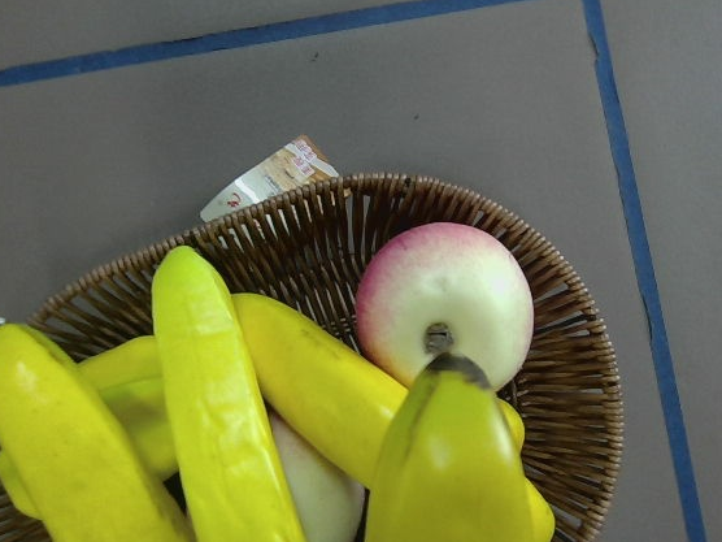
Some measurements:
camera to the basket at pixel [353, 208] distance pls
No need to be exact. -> 30 cm
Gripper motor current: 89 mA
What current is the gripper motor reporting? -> 89 mA
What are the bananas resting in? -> The bananas are in a brown woven basket.
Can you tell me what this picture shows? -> A brown woven basket holding yellow bananas and pale pinkish round fruit sits on a grey surface marked with blue lines, with a small printed packet or card beside it.
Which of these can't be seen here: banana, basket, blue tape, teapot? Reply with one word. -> Teapot
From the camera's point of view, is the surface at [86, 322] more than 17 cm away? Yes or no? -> Yes
